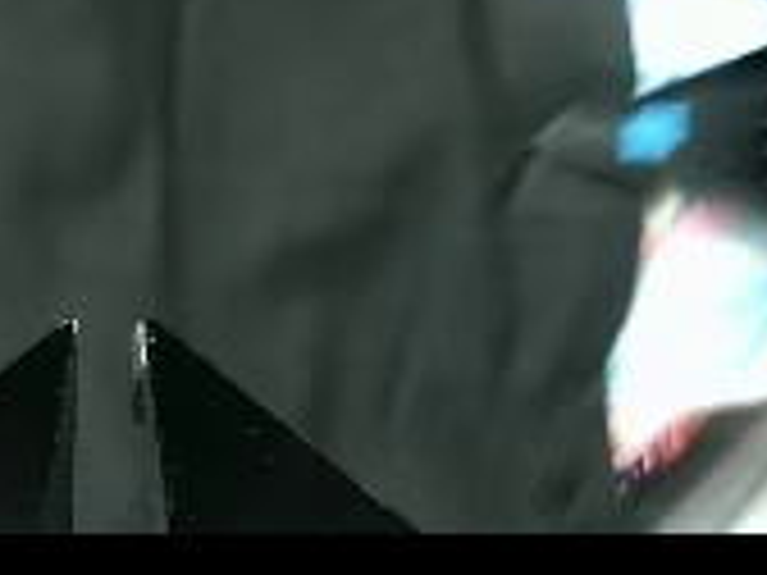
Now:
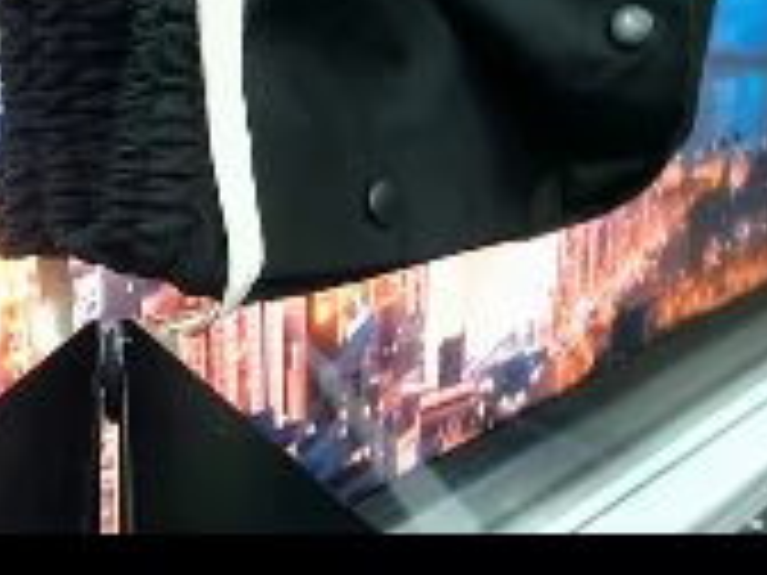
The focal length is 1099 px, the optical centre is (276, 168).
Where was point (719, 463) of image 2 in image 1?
out of view
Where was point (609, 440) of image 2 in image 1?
out of view
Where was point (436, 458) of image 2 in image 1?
out of view
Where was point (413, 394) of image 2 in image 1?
out of view
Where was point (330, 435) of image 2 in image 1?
out of view
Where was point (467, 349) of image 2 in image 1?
out of view
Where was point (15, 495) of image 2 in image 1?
on the gripper
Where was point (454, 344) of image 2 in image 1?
out of view
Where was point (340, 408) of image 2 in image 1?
out of view
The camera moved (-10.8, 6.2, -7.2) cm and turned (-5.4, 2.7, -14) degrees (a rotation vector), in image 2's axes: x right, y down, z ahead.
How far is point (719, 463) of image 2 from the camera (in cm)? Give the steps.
Match in image 1: out of view, so can't triangulate
Depth ≈ 50.8 cm
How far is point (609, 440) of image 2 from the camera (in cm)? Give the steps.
Match in image 1: out of view, so can't triangulate
Depth ≈ 45.3 cm
